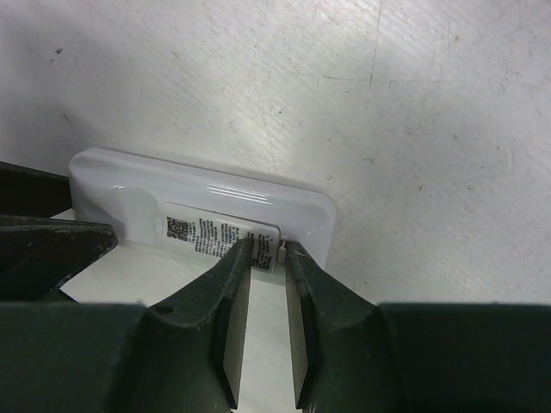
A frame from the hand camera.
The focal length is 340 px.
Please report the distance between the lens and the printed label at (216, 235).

about 15.2 cm

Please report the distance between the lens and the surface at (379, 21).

about 12.9 cm

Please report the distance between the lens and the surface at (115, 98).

about 16.5 cm

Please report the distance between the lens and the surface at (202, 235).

about 15.4 cm

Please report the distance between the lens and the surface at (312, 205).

about 15.1 cm

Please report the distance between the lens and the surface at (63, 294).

about 22.6 cm

